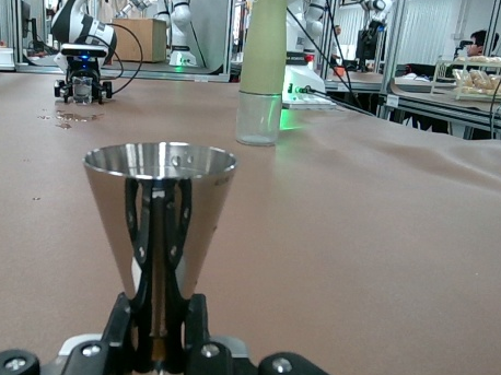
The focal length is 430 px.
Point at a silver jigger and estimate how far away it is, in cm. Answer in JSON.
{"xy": [160, 192], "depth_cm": 10.8}
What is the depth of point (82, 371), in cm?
10.6
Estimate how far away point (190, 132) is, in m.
0.76
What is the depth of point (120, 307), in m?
0.15
